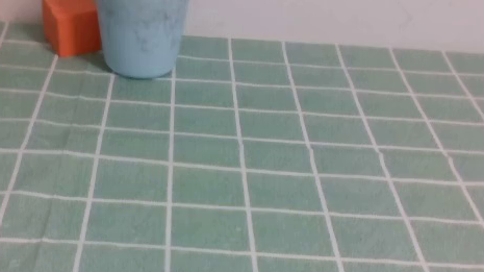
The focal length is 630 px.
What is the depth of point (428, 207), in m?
0.398
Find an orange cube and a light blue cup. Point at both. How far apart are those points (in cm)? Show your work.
Orange cube: at (68, 13), depth ≈ 49.9 cm
Light blue cup: at (142, 0), depth ≈ 45.5 cm
Offset in the image plane ≈ 6.1 cm
Depth offset = 49.9 − 45.5 = 4.4 cm
Total distance = √(offset in the image plane² + depth offset²) = √(6.1² + 4.4²) = 7.5 cm
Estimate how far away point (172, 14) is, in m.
0.474
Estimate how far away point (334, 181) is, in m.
0.411
